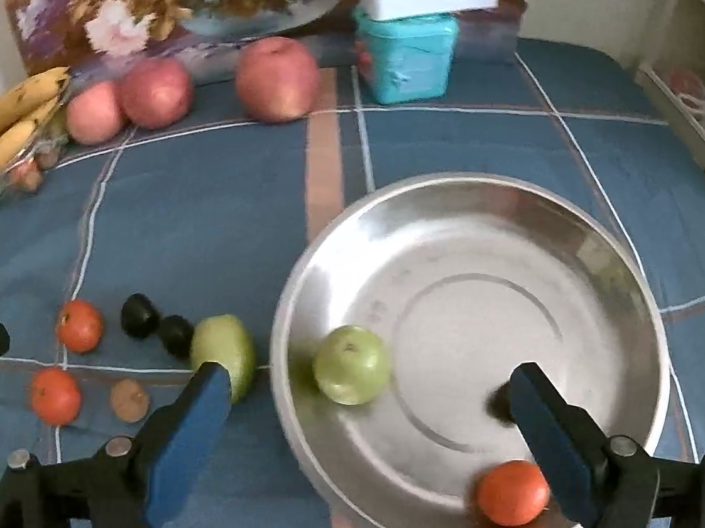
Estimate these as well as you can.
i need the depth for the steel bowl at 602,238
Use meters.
0.220 m.
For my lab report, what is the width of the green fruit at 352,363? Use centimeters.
3.9 cm.
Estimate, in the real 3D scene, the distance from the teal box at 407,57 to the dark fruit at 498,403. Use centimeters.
27.0 cm.
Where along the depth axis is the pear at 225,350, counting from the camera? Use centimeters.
18.6 cm.
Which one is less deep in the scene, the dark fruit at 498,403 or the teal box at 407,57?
The dark fruit.
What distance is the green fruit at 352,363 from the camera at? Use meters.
0.169 m.
